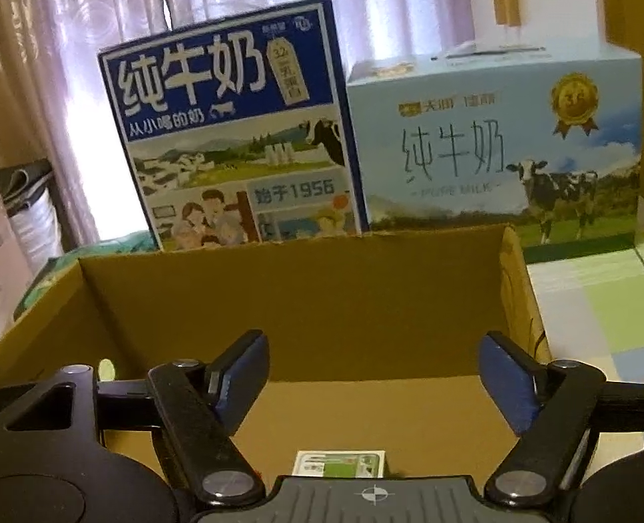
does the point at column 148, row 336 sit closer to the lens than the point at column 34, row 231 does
yep
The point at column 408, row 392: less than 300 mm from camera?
nope
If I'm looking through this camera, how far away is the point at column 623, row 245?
Close to 439 mm.
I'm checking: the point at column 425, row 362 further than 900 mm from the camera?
nope
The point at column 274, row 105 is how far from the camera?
418 mm from the camera.
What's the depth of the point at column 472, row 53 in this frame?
433 mm.
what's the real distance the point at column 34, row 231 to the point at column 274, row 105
1216 mm
